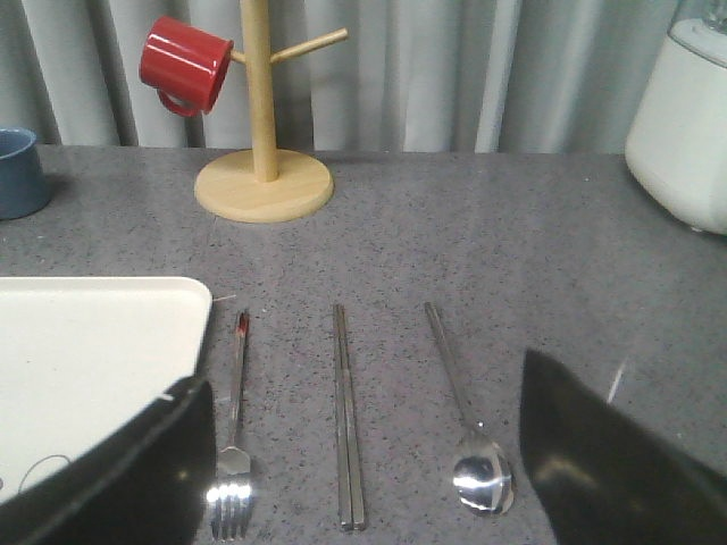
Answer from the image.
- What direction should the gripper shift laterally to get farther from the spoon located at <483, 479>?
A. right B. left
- B.
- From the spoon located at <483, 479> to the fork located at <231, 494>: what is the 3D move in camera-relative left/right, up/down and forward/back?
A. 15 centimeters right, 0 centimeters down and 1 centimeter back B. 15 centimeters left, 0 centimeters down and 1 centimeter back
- B.
